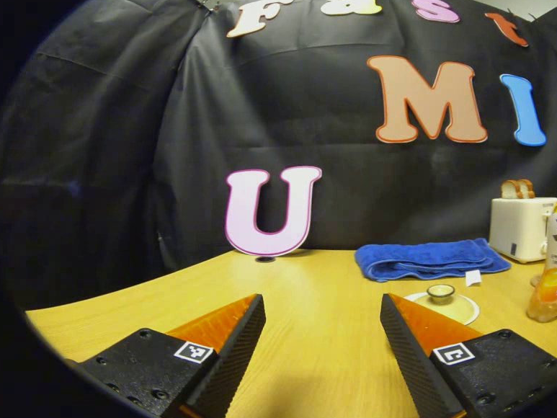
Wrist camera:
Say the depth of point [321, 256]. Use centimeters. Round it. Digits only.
60
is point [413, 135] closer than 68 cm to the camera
Yes
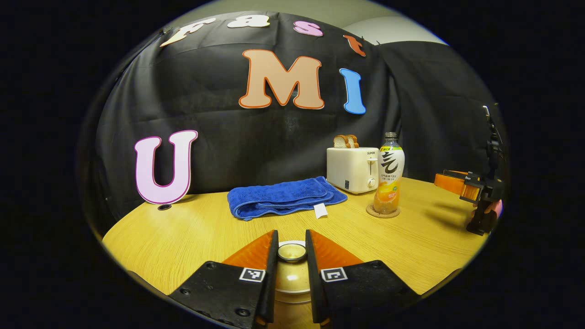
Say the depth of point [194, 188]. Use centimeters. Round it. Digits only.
49
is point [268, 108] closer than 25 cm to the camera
No
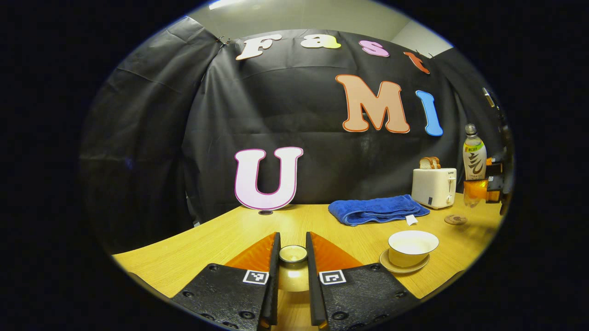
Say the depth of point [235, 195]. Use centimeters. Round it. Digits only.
55
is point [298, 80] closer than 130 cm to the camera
Yes
